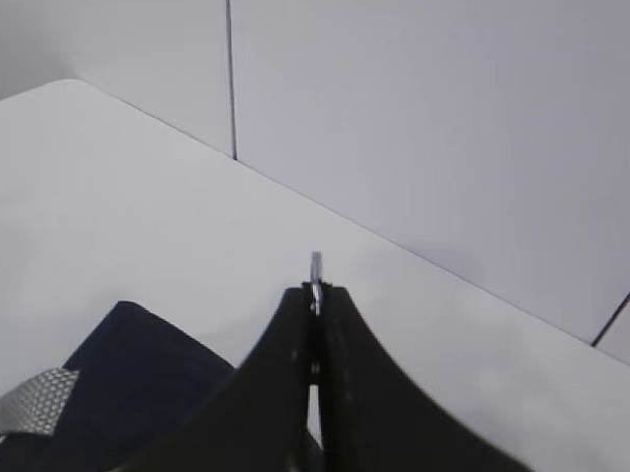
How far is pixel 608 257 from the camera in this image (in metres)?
0.384

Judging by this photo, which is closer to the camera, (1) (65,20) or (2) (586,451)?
(2) (586,451)

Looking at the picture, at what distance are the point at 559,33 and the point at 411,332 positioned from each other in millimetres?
249

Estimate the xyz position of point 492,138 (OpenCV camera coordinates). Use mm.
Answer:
(136, -75, 386)

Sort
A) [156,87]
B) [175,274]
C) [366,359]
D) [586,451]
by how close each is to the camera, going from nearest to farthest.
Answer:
[366,359] < [586,451] < [175,274] < [156,87]

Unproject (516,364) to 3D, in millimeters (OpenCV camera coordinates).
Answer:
(162, 102, 413)

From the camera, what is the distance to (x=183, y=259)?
480 millimetres

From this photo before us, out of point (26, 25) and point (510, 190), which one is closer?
point (510, 190)

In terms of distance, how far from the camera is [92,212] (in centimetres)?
51.9

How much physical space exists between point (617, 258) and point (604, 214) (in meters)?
0.039

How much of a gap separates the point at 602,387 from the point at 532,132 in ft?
0.676

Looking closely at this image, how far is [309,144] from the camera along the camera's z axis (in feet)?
1.669

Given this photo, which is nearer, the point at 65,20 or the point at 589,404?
the point at 589,404

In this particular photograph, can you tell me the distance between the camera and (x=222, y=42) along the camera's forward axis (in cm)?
50.0

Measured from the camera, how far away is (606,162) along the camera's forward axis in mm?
345

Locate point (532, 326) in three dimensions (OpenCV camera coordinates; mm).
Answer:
(187, 78, 440)

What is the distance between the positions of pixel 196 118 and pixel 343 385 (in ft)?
1.846

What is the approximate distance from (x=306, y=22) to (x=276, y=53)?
5.0cm

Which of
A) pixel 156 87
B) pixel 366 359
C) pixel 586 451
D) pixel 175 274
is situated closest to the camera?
pixel 366 359

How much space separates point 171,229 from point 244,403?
455mm

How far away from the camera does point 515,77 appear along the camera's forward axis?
350mm

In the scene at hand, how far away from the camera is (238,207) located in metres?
0.537

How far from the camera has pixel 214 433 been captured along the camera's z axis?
0.066 meters
